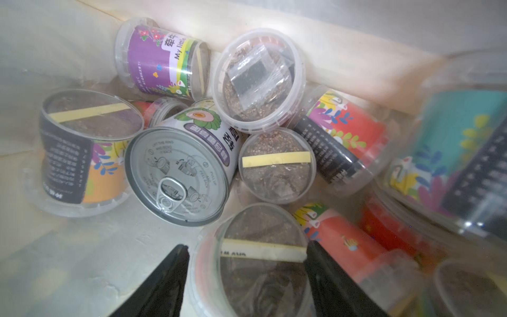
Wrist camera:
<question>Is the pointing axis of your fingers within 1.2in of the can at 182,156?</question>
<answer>nope</answer>
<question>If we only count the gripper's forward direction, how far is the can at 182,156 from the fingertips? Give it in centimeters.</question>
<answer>About 5.2cm.</answer>
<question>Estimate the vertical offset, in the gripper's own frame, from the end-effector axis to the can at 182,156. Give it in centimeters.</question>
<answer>2.9cm up.</answer>
